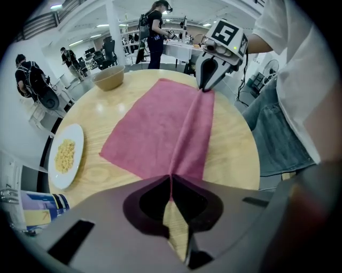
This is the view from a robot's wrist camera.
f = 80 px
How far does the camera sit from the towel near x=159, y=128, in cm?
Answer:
15.1
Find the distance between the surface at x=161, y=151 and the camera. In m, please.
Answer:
0.131
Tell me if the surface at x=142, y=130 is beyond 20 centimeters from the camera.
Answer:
No
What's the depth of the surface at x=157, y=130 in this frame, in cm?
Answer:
14.8
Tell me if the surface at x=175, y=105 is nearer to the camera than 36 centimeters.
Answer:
Yes
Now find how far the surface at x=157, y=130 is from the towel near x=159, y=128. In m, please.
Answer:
0.008
